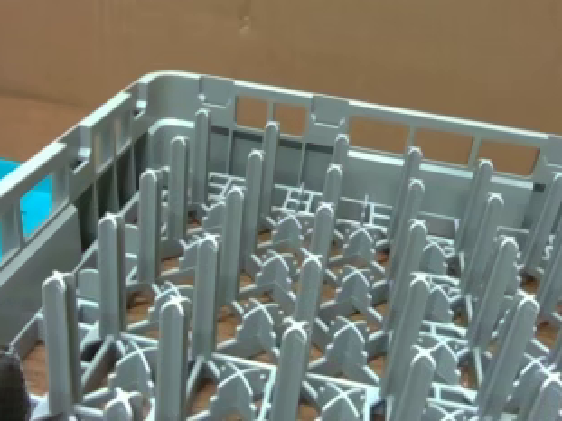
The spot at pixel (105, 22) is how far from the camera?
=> 610 mm
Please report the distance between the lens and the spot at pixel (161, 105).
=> 481 mm
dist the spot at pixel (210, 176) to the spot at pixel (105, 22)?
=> 237 mm
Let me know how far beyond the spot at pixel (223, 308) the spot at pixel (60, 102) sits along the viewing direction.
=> 282 mm
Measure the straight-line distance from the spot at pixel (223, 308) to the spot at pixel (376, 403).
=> 120 mm
